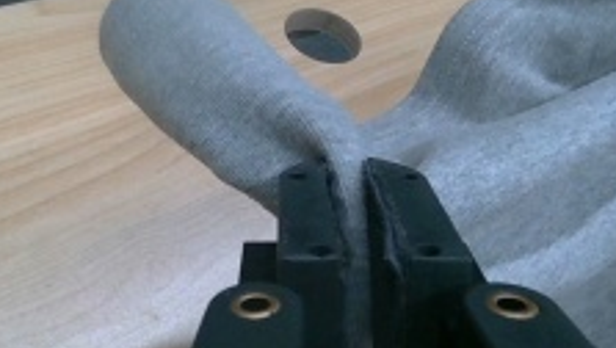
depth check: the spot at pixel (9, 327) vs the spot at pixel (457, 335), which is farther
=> The spot at pixel (9, 327).
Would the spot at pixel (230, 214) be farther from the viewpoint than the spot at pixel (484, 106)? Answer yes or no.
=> Yes.
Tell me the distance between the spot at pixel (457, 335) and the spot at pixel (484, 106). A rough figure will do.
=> 14 centimetres.
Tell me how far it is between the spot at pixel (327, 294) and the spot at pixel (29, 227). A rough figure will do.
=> 21 centimetres.
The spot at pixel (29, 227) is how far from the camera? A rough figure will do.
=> 25 centimetres.
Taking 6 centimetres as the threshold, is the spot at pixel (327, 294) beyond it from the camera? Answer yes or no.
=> Yes.
